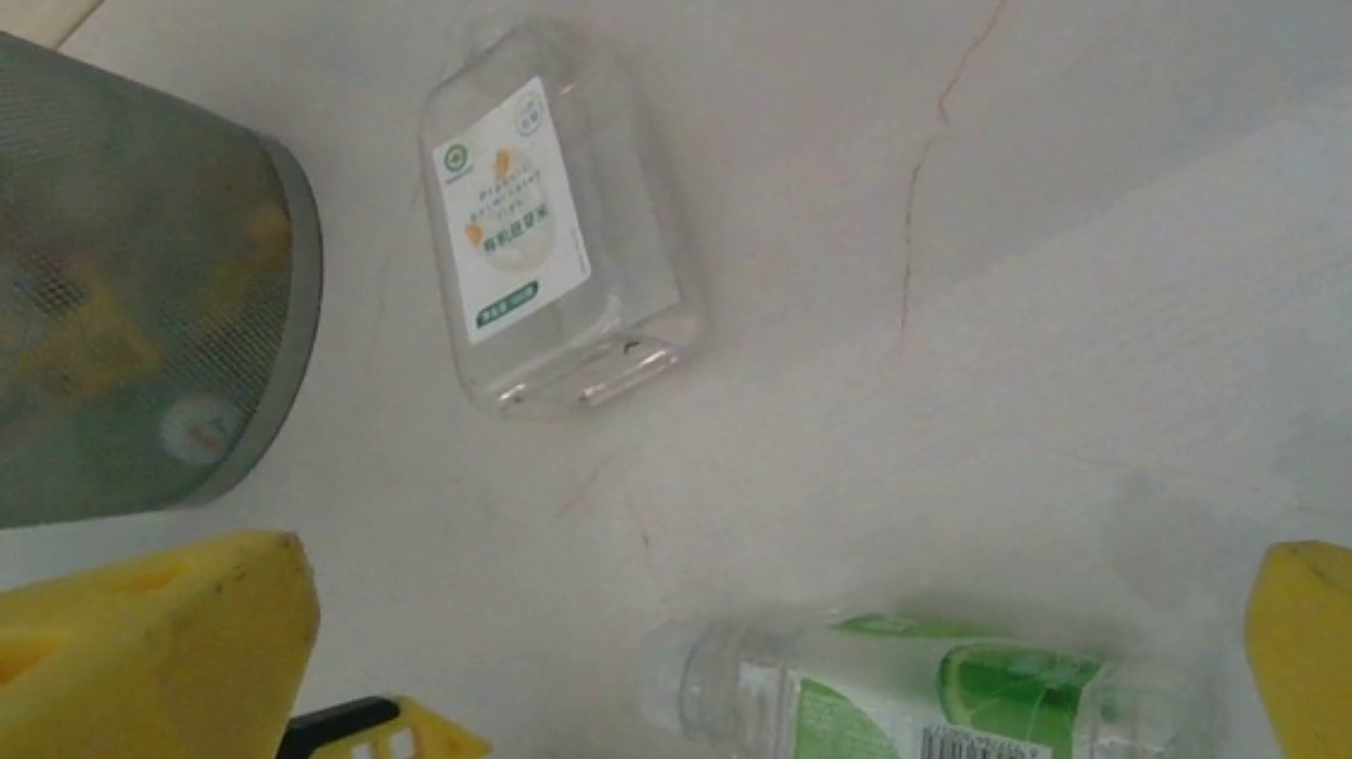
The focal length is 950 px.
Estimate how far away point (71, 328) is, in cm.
39.0
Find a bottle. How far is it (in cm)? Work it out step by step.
Location: (560, 242)
Opposite edges: (436, 246), (666, 184)
Size in pixels = sqrt((666 - 436)^2 + (246 - 184)^2) = 238 px
Real size ≈ 9.2 cm
Distance = focal length * real size / size in pixels = 950 * 9.2 / 238 = 36.7 cm
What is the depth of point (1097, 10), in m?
0.307
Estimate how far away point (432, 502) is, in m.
0.411
